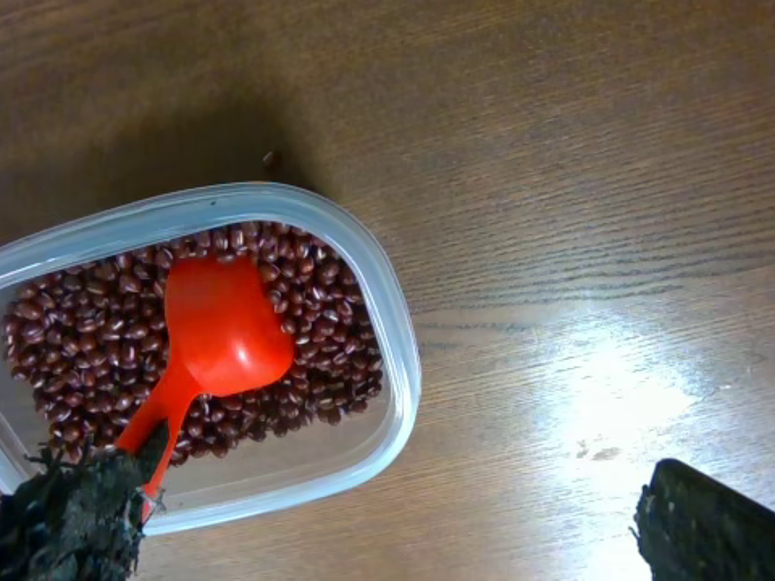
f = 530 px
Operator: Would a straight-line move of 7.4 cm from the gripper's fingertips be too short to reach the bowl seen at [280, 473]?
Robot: Yes
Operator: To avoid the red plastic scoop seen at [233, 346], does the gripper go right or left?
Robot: right
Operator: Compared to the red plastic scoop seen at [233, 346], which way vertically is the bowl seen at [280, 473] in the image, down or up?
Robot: down
